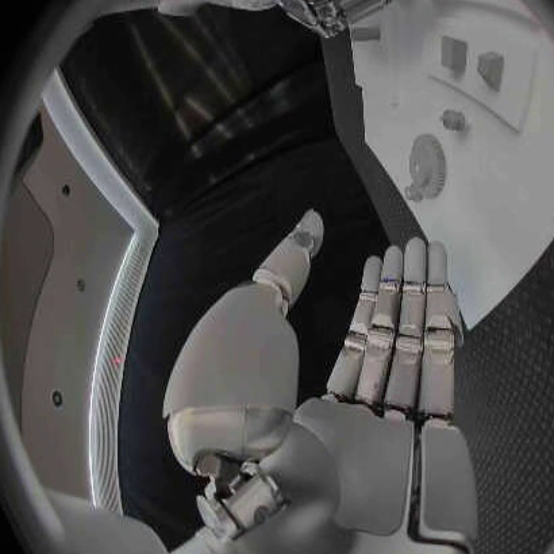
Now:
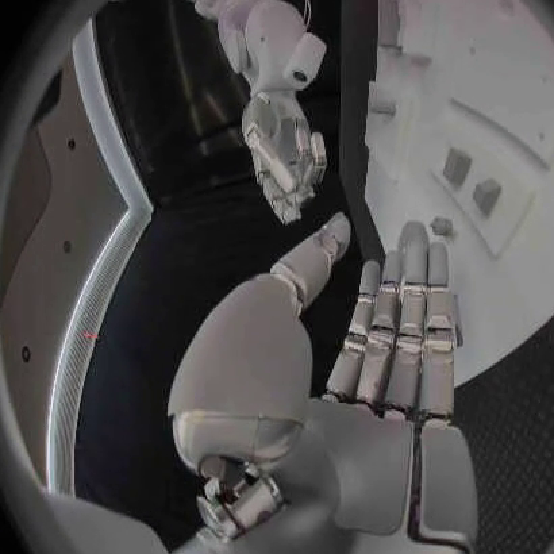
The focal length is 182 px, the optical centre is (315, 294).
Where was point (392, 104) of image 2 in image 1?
[376, 28]
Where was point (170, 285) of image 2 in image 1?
[187, 291]
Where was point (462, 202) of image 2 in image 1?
[467, 87]
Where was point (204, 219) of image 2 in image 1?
[209, 218]
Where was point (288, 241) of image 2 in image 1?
[296, 214]
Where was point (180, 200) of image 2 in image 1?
[182, 209]
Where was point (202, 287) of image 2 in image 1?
[217, 283]
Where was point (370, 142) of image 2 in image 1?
[362, 79]
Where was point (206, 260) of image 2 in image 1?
[217, 256]
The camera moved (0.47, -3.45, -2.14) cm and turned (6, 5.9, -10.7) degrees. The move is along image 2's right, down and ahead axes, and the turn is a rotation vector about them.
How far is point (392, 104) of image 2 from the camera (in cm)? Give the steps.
Match in image 1: (376, 28)
Lens distortion: too large to triangulate
Depth ≈ 18.6 cm
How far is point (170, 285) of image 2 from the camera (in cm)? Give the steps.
Match in image 1: (187, 291)
Lens distortion: too large to triangulate
Depth ≈ 92.0 cm
